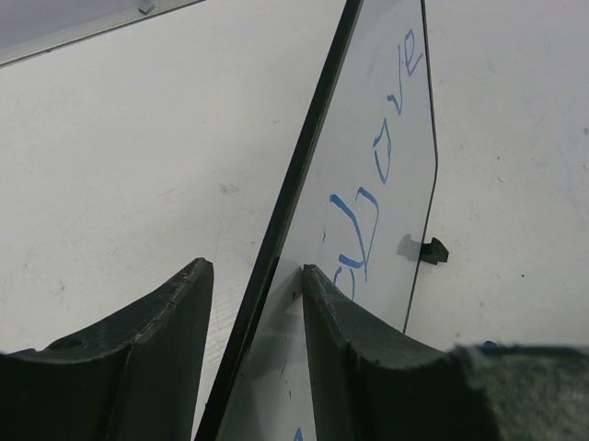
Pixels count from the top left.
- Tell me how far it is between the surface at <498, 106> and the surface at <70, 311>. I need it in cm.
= 54.8
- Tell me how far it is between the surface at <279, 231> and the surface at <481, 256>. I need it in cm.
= 37.6
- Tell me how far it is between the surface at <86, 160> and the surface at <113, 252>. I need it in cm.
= 11.3
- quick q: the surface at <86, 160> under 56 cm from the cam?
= Yes.
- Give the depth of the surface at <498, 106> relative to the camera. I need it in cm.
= 51.6
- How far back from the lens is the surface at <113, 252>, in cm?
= 39.8
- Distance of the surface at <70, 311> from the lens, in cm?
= 37.3
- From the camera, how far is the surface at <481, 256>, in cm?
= 44.4
